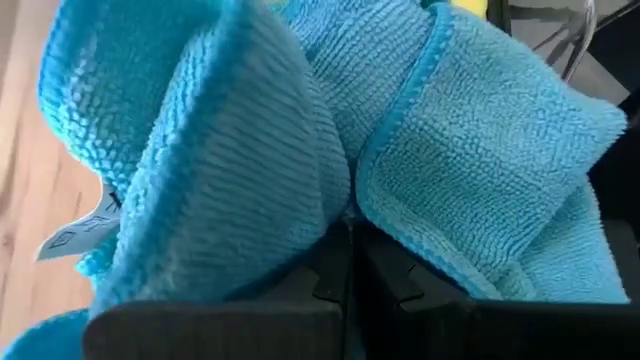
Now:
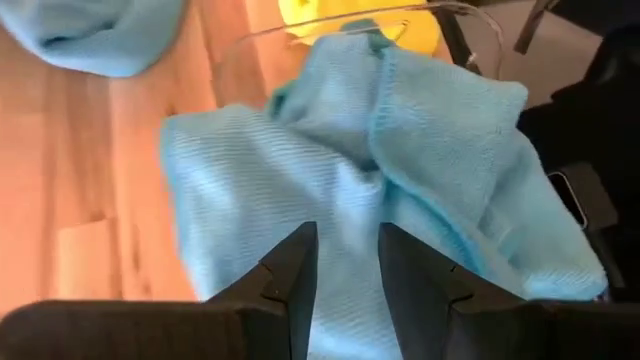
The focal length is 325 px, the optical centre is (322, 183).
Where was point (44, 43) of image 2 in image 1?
out of view
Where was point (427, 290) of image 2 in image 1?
on the gripper
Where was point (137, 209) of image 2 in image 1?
[14, 124]
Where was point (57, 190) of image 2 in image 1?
out of view
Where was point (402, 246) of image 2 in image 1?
on the gripper
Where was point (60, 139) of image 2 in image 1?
out of view
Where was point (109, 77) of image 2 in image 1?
out of view
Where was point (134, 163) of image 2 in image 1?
[26, 59]
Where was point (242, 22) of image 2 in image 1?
out of view
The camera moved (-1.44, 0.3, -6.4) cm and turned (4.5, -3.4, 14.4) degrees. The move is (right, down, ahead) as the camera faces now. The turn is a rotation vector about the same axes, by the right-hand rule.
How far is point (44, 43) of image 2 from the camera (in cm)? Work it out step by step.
Match in image 1: out of view, so can't triangulate
Depth by eye ≈ 22.7 cm
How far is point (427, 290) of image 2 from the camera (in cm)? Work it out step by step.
Match in image 1: it moves with the camera, so can't triangulate
Depth by eye ≈ 6.8 cm
